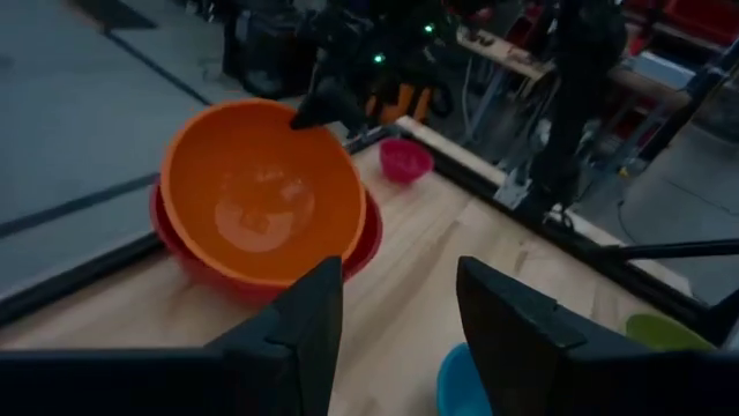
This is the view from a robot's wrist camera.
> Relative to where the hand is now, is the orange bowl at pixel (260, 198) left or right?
Left
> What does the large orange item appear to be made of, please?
Probably plastic
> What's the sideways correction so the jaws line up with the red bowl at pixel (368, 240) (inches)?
Left: 0.6 in
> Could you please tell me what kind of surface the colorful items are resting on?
A light wooden tabletop
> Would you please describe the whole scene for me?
A dimly lit wooden tabletop holds several colorful items, including a large orange bowl tilted over a red one, a small pinkish-red bowl, and partly visible blue and green items. Two dark gripper fingers reach in from the bottom edge, and another dark robot arm seems to be touching the orange bowl. Behind the table are a grey floor and some cluttered equipment.
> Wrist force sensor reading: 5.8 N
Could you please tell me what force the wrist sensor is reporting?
The wrist force sensor is reporting 5.8 N.
